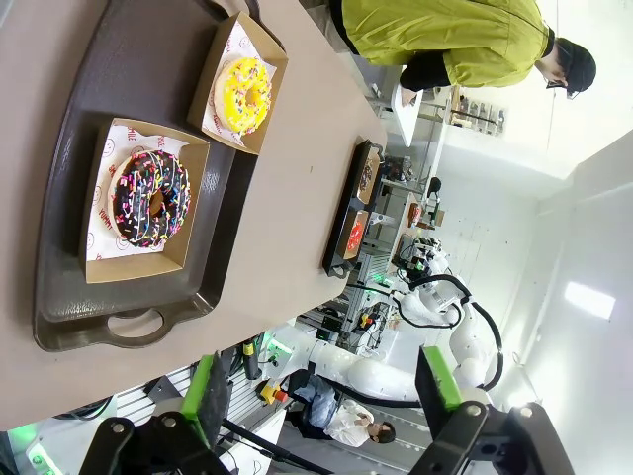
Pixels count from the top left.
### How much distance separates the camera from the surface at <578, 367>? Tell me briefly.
Somewhere near 2.19 m.

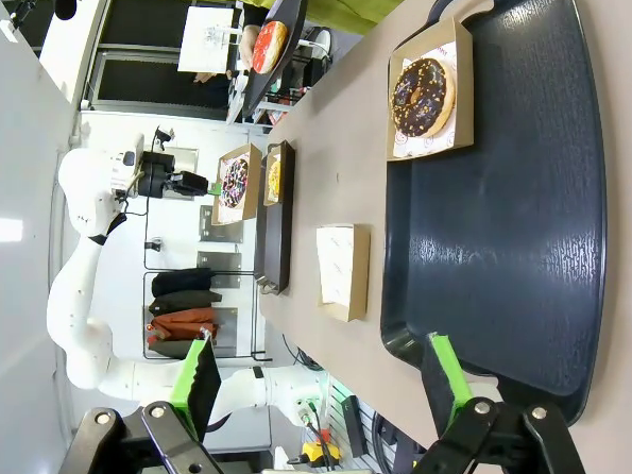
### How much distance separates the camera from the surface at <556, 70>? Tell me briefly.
Somewhere near 0.26 m.

